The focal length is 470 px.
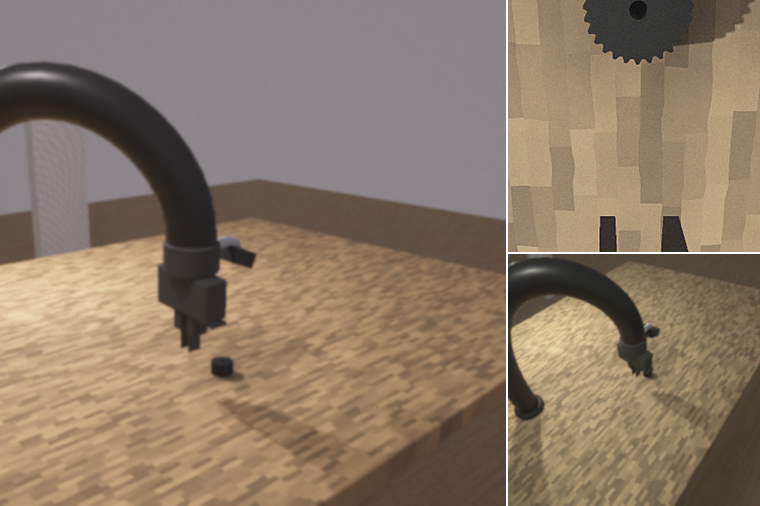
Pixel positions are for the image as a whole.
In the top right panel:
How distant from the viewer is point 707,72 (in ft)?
0.521

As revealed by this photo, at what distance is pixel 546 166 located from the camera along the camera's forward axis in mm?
171

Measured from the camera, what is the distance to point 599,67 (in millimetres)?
157

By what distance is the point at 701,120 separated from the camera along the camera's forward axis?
165mm

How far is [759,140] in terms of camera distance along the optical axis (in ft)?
0.553

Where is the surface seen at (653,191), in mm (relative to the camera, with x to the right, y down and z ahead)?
(7, 25, 176)

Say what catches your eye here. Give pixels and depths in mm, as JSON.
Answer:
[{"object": "gear", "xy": [642, 23], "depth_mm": 134}]

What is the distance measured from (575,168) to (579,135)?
0.52 inches

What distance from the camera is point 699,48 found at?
0.511 ft

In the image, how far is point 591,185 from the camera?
0.571 ft

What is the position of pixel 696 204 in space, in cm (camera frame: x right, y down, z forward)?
(2.4, 3.0, 17.8)

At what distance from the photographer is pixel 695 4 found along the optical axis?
150mm
